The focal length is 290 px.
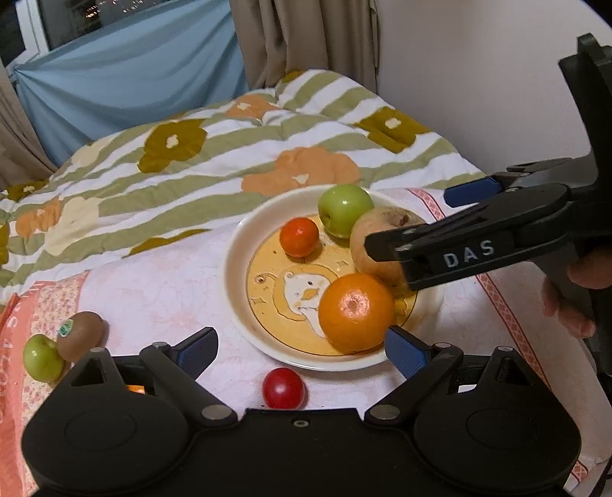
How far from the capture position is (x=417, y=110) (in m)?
1.00

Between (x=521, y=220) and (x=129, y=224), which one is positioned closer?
(x=521, y=220)

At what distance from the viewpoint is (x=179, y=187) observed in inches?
26.44

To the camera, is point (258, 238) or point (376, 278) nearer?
point (376, 278)

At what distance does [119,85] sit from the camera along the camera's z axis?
0.94 meters

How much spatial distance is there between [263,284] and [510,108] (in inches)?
33.94

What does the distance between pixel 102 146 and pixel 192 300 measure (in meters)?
1.04

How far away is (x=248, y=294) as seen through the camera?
257 millimetres

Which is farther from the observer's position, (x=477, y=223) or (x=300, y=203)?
(x=300, y=203)

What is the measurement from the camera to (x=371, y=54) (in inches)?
40.71

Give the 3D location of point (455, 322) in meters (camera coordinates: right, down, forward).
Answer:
(0.138, 0.051, 0.228)

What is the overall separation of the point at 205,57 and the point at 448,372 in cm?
146.5

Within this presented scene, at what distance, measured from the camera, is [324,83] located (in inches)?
34.56

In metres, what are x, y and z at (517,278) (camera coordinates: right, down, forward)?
(0.229, 0.013, 0.242)

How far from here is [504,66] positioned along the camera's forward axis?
19.96 inches

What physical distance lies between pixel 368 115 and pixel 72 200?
1021mm

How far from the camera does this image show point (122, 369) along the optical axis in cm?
8.5

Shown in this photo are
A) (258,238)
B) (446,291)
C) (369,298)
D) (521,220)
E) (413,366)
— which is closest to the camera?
(521,220)

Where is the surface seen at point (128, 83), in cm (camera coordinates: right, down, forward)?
(-82.0, -86.4, 95.3)

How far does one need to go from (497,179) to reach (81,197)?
1.03 metres

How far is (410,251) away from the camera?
0.11 m

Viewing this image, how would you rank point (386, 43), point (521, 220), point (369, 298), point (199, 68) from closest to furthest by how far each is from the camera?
point (521, 220)
point (369, 298)
point (386, 43)
point (199, 68)

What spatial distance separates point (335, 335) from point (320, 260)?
95mm
